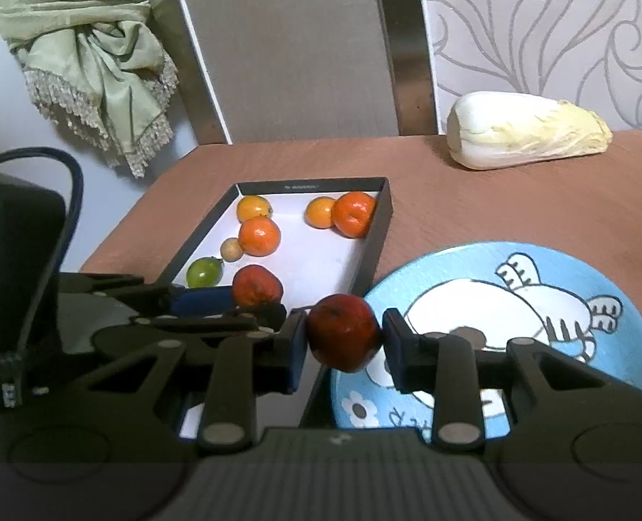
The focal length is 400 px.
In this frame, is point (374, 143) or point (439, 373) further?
point (374, 143)

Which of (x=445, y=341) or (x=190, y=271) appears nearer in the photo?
(x=445, y=341)

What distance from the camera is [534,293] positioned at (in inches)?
10.48

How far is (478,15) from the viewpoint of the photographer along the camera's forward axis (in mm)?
451

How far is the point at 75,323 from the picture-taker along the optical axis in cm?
14.3

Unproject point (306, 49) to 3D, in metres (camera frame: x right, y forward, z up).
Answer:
(-0.023, 0.500, 0.288)

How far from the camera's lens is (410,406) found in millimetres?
238

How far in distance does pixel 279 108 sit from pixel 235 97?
0.073 metres

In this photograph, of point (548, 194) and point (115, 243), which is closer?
point (548, 194)

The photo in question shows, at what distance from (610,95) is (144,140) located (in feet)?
2.404

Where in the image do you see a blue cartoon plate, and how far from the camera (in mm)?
[623, 347], 201 mm

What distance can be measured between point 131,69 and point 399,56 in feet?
1.265

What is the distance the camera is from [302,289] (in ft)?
1.123

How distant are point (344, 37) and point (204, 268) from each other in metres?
0.351

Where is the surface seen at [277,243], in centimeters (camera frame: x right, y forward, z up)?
(-4.0, 37.5, 1.6)

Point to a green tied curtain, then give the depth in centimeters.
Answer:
(86,21), 40.9 centimeters

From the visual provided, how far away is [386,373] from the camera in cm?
25.7

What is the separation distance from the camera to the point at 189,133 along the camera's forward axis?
69.7 centimetres

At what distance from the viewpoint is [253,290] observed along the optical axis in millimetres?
251
